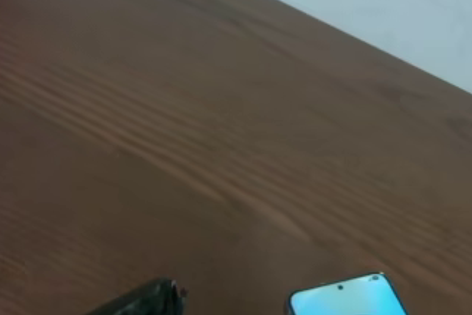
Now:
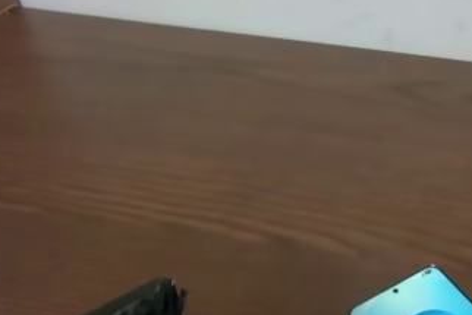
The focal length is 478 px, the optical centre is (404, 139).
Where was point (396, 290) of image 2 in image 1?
[340, 287]
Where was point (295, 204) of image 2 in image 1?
[261, 172]
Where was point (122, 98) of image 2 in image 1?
[109, 9]
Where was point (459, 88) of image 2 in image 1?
[443, 110]
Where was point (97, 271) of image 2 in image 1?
[39, 179]
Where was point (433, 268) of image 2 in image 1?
[380, 276]
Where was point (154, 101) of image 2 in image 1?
[142, 23]
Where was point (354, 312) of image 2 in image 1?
[294, 298]
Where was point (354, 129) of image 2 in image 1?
[335, 117]
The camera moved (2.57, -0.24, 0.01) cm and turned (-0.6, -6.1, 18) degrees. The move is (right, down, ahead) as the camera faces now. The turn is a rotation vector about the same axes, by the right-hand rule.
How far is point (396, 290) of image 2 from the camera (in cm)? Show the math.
Same point in image 1: (340, 287)
Lens distortion: small
Without the rotation = (340, 287) rotated by (0.6, 6.1, -18) degrees = (438, 286)
Disparity in x = 438 - 396 = 42 px
Pixels from centre = 438 - 404 = 34 px
Depth = (focal length × move right - pixels from centre × move ahead) / disparity = (478 × 2.57 - 34 × 0.01) / 42 = (1228.46 - 0.34) / 42 = 1228.12 / 42 = 29.2 cm
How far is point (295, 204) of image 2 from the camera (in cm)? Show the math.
Same point in image 1: (261, 172)
Lens distortion: small
Without the rotation = (261, 172) rotated by (0.6, 6.1, -18) degrees = (330, 200)
Disparity in x = 330 - 295 = 35 px
Pixels from centre = 330 - 404 = -74 px
Depth = (focal length × move right - pixels from centre × move ahead) / disparity = (478 × 2.57 - (-74) × 0.01) / 35 = (1228.46 - (-0.74)) / 35 = 1229.2 / 35 = 35.1 cm
